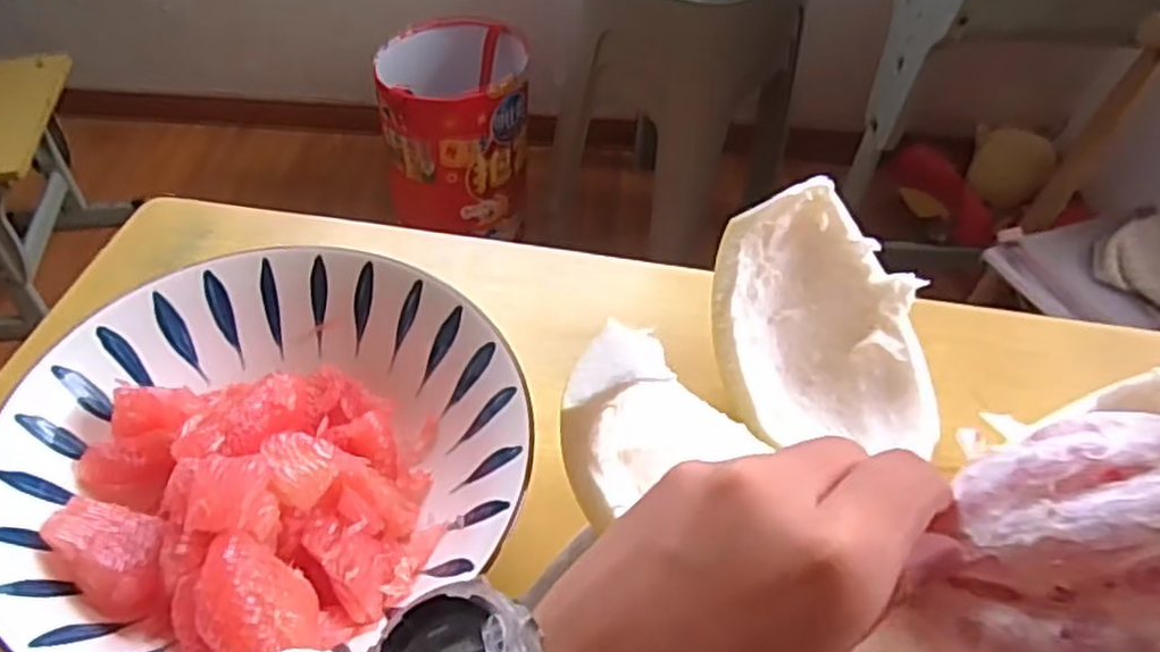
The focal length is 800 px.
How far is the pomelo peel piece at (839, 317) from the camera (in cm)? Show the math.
Endpoints: (825, 175), (825, 437)
Real span ≈ 12.2 cm
Span in pixels = 437 - 175 = 262 px
Depth = focal length * real span / span in pixels = 800 * 12.2 / 262 = 37.3 cm
